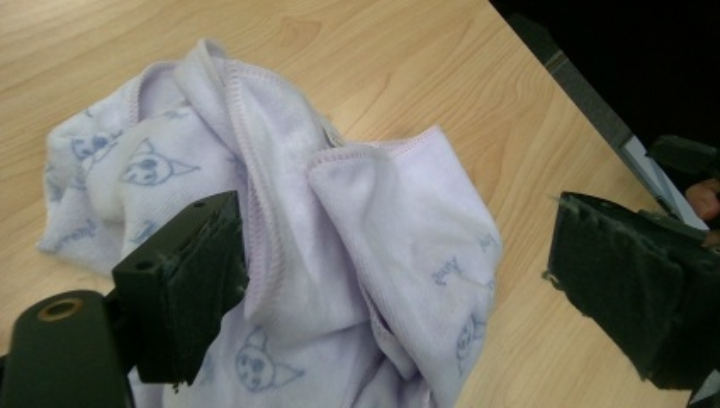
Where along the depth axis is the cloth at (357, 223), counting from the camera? approximately 0.153 m
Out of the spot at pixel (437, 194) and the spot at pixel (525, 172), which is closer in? the spot at pixel (437, 194)
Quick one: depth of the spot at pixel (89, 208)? approximately 0.171 m
